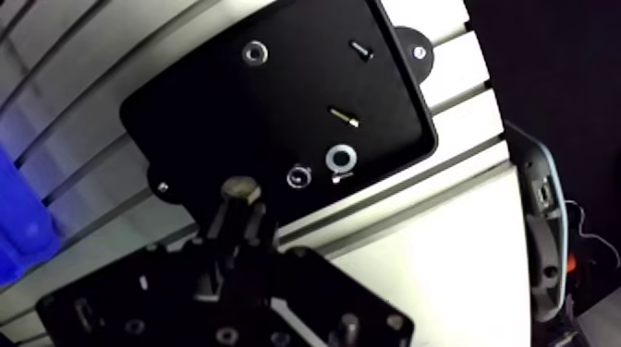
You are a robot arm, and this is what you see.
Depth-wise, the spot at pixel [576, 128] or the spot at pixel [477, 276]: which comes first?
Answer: the spot at pixel [477, 276]
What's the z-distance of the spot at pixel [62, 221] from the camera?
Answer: 299 mm
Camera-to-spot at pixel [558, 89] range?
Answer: 1175 mm
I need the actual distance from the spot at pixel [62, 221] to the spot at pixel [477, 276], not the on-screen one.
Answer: 437 mm
